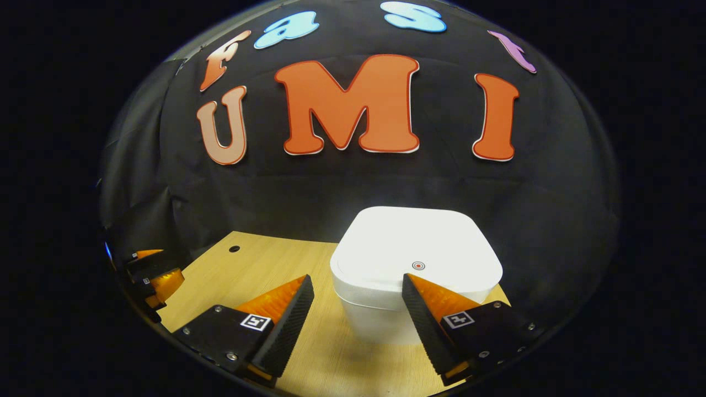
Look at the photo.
[request] delta depth the point at (461, 200) vs the point at (423, 301)?
[reply] approximately 36.3 cm
[request] delta depth the point at (227, 164) vs the point at (439, 223)?
[reply] approximately 23.5 cm
[request] delta depth the point at (394, 103) vs the point at (407, 243)?
[reply] approximately 12.0 cm
